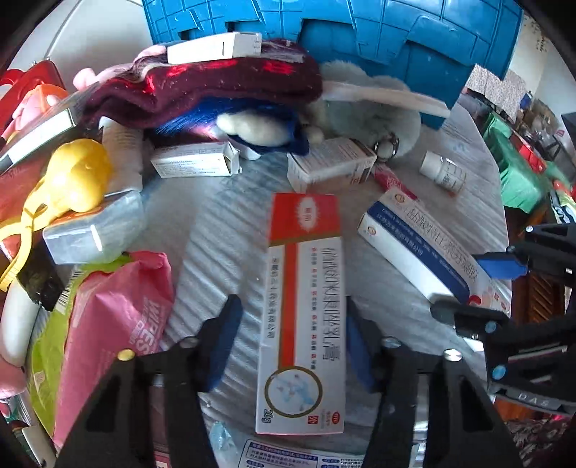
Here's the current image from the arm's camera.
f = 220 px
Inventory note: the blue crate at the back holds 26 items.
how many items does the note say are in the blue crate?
26 items

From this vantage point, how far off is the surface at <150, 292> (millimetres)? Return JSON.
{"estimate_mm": 111}

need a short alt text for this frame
Robot gripper over a slim box on a cluttered table

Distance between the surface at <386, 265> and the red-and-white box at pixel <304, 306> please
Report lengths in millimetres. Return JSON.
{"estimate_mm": 65}

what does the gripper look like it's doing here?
picking up a long, narrow box

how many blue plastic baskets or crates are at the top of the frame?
one

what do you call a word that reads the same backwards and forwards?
a palindrome

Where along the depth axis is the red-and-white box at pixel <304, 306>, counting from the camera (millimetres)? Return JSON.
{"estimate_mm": 100}

